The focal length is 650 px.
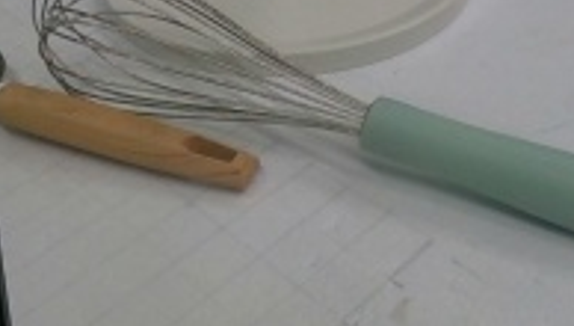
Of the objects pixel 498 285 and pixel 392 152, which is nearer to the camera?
pixel 498 285

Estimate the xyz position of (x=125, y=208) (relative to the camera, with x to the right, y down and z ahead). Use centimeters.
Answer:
(-6.3, 1.8, 24.5)

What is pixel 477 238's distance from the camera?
22.8 cm

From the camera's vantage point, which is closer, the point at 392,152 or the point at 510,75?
the point at 392,152

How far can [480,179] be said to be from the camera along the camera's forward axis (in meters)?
0.23

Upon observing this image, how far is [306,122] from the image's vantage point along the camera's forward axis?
276mm

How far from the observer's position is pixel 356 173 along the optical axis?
0.26 m

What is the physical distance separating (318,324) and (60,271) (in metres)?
0.09

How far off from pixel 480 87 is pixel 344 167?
8.0 cm

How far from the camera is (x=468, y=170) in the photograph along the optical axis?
9.13 inches

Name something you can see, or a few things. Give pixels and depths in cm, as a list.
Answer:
- whisk (486, 164): 23.0 cm

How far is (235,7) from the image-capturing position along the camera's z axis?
33.3 cm

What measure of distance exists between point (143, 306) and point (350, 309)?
0.225 ft

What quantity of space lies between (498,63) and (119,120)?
173mm

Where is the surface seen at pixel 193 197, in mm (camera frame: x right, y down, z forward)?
(-36, 13, 248)

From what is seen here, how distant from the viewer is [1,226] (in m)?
0.24

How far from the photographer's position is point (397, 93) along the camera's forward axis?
293 millimetres

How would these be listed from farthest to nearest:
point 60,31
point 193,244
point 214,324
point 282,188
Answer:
1. point 60,31
2. point 282,188
3. point 193,244
4. point 214,324
